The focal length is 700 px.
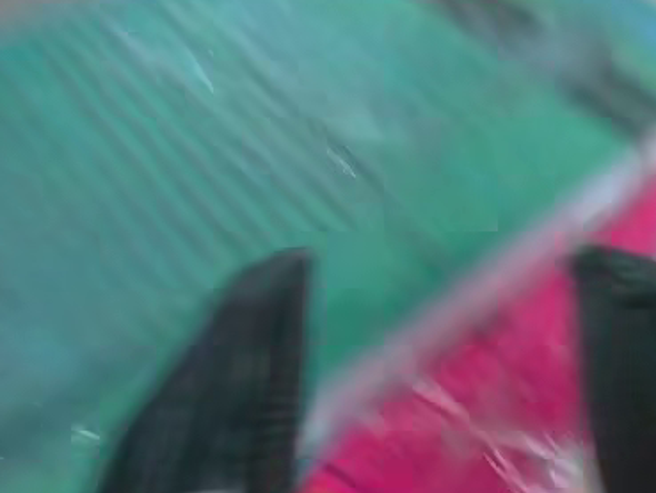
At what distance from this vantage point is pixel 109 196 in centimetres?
16.5

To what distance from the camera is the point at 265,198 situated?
161 mm

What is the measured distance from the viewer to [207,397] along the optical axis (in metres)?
0.068

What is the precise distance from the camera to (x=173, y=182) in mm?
166

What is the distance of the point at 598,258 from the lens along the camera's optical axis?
8.8 cm

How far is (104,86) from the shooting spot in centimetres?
18.4

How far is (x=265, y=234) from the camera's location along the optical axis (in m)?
0.154

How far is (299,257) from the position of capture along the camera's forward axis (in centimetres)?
9.2

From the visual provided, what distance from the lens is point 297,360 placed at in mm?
81

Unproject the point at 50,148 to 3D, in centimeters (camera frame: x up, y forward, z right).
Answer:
(2.4, 17.3, -6.7)
